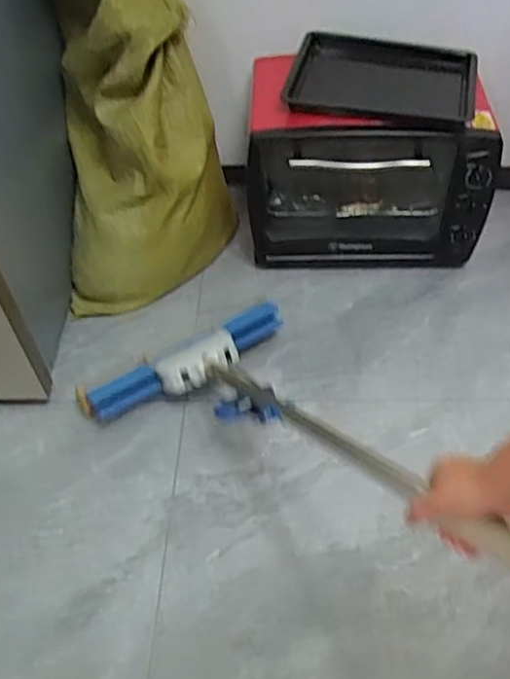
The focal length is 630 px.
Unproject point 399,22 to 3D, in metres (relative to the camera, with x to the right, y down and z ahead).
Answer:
(0.259, -0.559, 1.141)

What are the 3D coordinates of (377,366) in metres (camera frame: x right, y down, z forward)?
(0.227, 0.050, 1.155)

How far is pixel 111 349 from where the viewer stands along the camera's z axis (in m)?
1.20

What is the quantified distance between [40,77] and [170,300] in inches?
17.44

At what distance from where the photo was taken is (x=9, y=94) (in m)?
1.16

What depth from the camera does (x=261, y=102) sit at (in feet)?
4.37

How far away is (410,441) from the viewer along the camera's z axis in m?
1.05

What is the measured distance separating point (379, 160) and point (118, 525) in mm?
743

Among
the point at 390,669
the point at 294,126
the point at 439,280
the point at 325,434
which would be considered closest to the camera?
the point at 325,434

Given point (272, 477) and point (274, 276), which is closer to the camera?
point (272, 477)

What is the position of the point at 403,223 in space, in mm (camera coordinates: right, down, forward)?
(294, -228, 1242)

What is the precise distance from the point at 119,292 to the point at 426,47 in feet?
2.44

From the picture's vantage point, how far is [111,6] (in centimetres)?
101.5

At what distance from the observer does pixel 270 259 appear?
1.31m

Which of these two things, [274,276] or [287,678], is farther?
[274,276]

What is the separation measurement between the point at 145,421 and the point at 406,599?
0.50 metres

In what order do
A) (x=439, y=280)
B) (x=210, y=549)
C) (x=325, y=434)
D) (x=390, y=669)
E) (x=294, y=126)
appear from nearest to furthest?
(x=325, y=434)
(x=390, y=669)
(x=210, y=549)
(x=294, y=126)
(x=439, y=280)

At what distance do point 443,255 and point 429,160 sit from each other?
21.4cm

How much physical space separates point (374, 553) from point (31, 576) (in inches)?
19.50

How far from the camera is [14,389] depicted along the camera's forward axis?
1.08 metres

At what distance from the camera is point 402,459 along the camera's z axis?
1036mm

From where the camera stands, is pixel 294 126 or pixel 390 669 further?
pixel 294 126

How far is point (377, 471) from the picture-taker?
2.220ft
